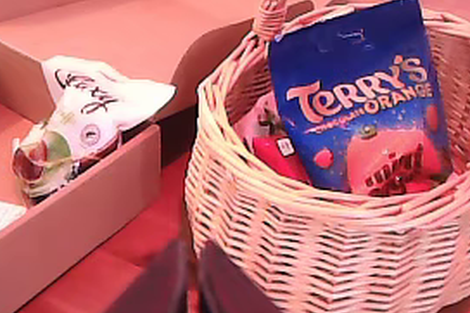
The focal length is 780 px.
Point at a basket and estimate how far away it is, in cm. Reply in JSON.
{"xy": [360, 253], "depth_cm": 40.0}
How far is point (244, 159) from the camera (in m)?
0.419
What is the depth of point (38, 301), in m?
0.490
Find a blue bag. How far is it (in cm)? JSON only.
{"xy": [367, 97], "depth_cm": 44.5}
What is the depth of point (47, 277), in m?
0.490
